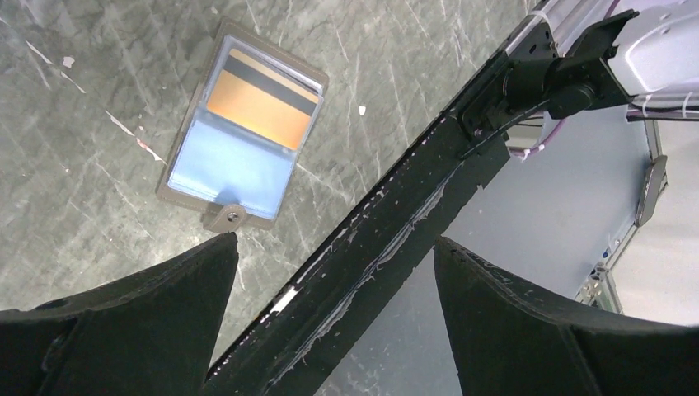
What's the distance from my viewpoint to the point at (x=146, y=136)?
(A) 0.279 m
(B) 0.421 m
A
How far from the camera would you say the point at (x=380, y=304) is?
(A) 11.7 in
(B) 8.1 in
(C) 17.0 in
C
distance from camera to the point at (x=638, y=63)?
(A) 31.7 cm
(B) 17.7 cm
A
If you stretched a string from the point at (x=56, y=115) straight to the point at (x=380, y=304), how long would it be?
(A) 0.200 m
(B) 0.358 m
B
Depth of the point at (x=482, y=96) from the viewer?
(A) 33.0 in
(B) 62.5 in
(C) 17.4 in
C
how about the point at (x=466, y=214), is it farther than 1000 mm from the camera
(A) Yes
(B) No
B
